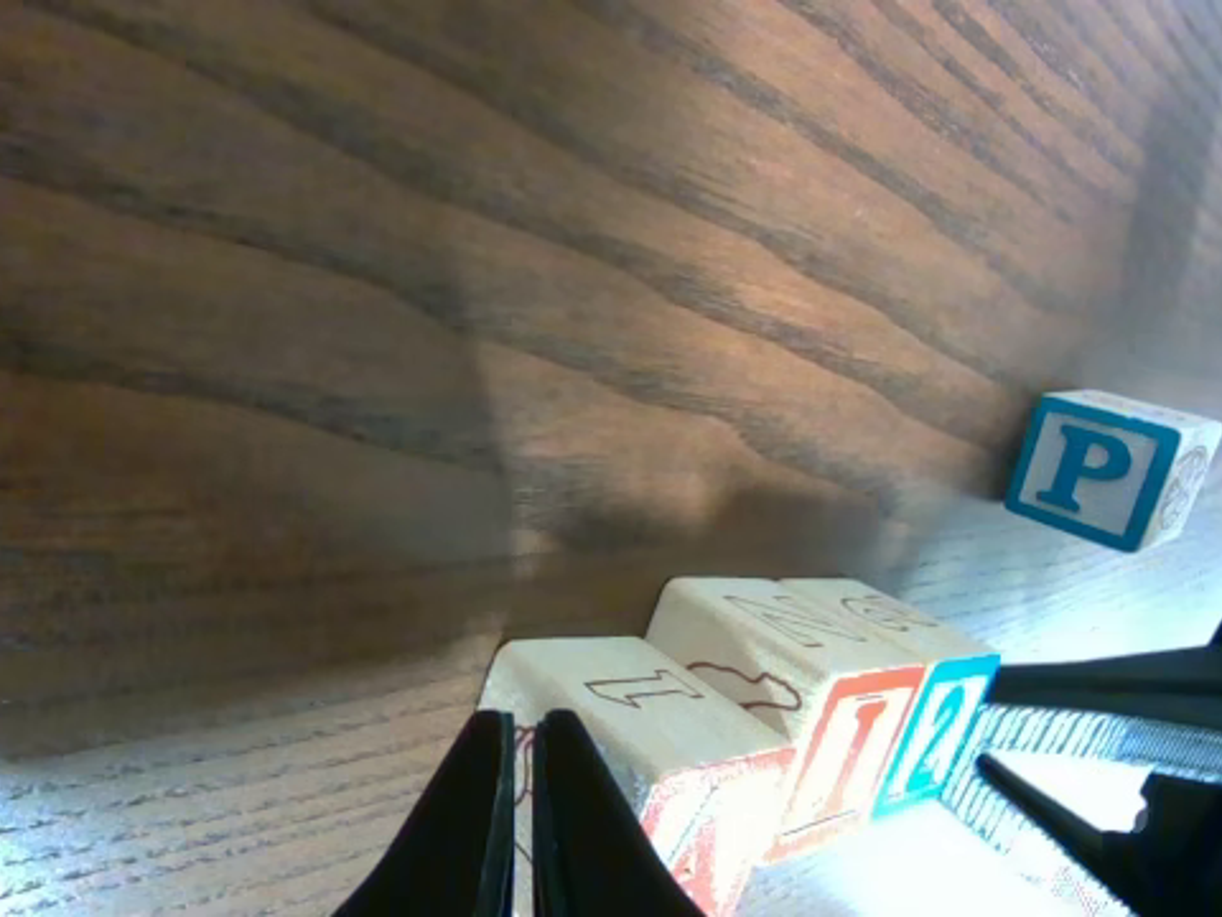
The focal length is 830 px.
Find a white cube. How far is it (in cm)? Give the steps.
Location: (1113, 454)
Opposite edges: (1089, 539), (1135, 402)
Span in pixels = √((1135 - 1089)² + (539 - 402)²) = 145 px
Real span ≈ 3.2 cm
Depth = focal length × real span / span in pixels = 830 × 3.2 / 145 = 18.3 cm
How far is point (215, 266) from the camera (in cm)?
7.3
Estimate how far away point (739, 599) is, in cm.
12.7
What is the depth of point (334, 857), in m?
0.11
